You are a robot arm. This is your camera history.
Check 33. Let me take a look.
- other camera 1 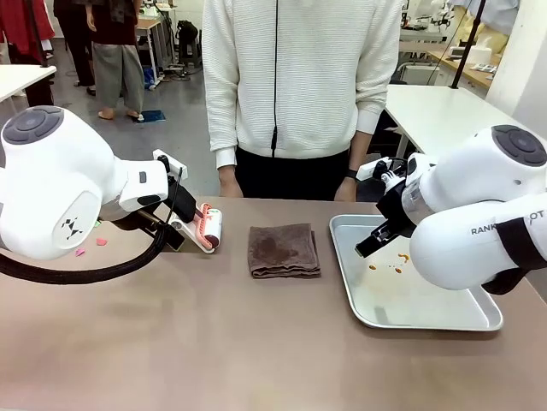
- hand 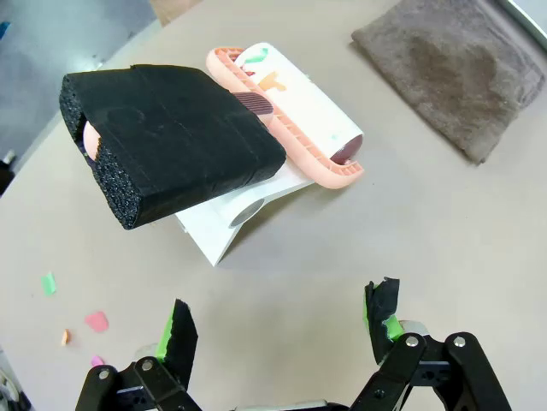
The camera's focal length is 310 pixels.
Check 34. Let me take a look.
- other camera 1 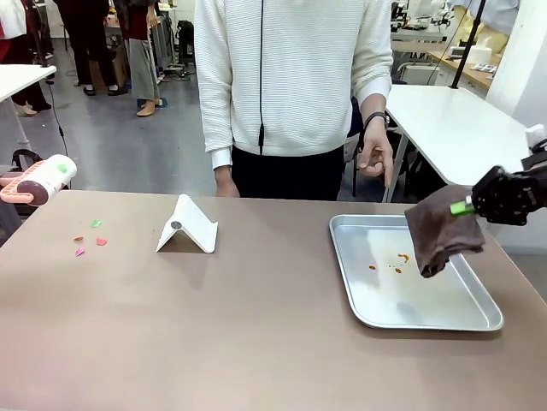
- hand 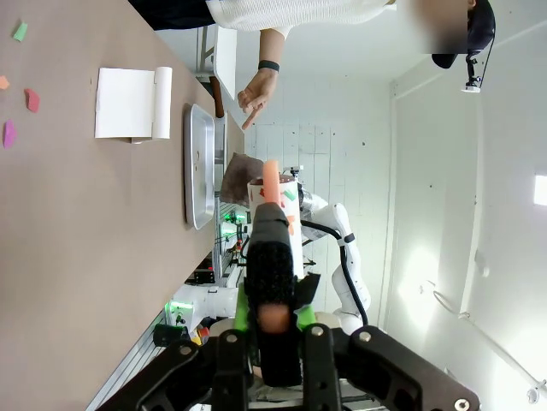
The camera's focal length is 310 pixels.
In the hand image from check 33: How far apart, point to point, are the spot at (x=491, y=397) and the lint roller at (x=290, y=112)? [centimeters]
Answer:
Approx. 17.5 cm.
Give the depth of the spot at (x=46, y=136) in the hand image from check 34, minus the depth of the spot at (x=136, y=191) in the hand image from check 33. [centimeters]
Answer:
17.0 cm.
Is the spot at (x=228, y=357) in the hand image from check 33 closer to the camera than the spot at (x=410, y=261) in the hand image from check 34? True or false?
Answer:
True.
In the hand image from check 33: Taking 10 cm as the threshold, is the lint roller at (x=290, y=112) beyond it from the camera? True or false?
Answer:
True.
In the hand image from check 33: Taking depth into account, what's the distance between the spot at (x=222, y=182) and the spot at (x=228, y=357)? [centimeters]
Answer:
Approx. 17.0 cm.
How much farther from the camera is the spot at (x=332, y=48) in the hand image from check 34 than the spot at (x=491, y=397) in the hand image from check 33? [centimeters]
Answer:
300.9 cm.
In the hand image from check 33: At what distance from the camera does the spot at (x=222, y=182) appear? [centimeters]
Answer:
Approx. 12.3 cm.
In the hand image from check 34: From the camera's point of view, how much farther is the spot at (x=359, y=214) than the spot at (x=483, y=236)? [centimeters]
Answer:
Approx. 209.8 cm.
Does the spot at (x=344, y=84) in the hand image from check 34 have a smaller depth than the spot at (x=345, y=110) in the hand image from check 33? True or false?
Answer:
False.
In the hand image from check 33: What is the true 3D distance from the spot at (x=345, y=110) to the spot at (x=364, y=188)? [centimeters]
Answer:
Approx. 6.9 cm.
